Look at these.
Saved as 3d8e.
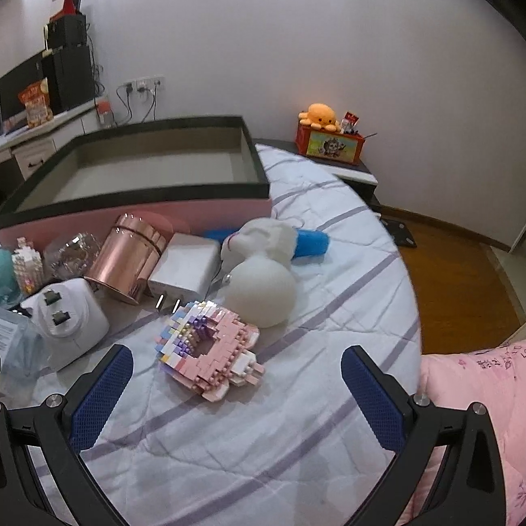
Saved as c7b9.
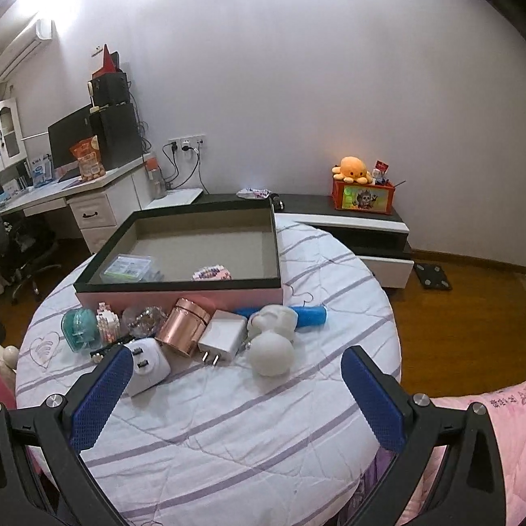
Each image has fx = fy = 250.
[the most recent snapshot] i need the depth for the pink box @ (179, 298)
290 millimetres
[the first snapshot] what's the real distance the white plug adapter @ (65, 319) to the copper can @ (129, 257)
62 millimetres
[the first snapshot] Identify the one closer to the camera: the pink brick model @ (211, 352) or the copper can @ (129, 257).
the pink brick model
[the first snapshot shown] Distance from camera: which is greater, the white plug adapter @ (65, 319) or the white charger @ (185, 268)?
the white charger
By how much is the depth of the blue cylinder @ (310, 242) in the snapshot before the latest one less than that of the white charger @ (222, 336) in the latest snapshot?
64 millimetres
